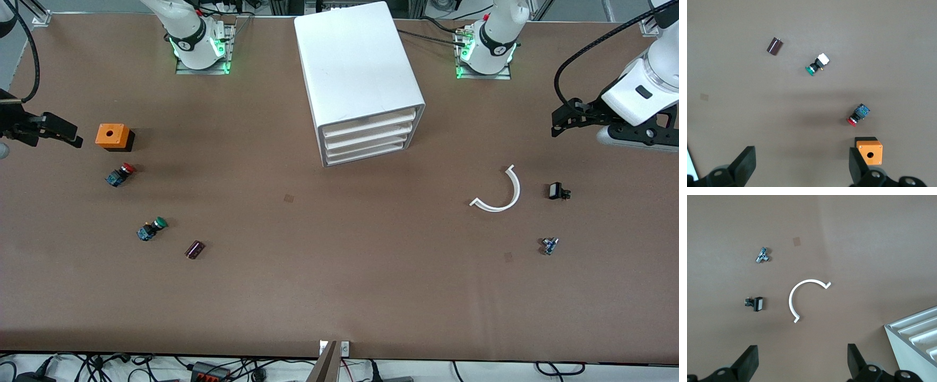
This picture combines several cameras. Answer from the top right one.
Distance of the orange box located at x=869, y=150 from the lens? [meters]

0.521

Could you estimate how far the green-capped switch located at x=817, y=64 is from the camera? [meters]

0.518

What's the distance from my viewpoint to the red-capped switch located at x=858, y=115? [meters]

0.536

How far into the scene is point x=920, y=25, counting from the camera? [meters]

0.505

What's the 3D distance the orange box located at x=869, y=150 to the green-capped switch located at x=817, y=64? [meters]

0.330

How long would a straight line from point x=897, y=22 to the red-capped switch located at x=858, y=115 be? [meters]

0.328

